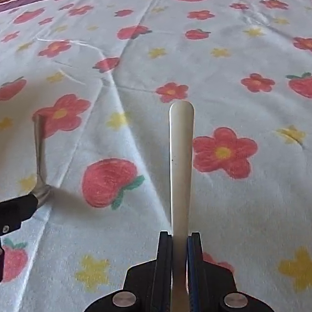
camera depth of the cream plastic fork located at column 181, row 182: 13.8 cm
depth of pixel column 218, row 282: 8.9 cm
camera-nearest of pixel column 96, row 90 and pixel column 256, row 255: pixel column 256, row 255
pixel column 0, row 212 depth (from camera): 15.4 cm
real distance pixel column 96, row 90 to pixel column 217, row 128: 15.2 cm
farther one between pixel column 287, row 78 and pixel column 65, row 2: pixel column 65, row 2
